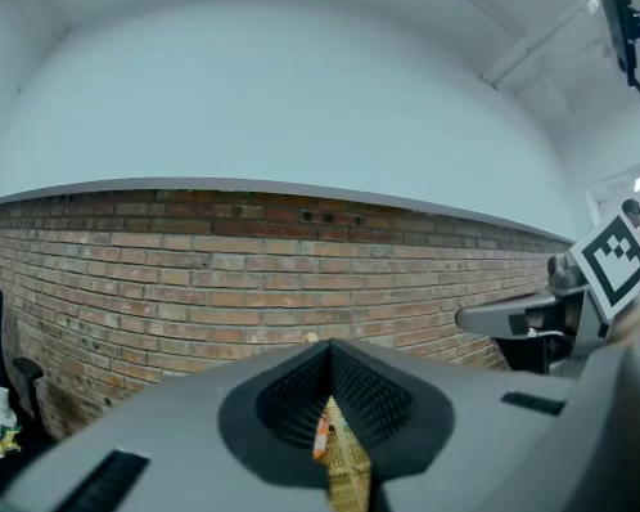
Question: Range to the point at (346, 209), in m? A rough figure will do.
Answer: 0.71 meters

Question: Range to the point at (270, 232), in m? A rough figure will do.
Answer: 0.65 meters

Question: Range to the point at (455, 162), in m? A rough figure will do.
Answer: 0.70 meters

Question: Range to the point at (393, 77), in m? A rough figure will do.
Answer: 0.68 meters

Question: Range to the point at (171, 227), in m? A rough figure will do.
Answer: 0.58 meters

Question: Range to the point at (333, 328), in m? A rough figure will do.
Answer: 0.66 meters

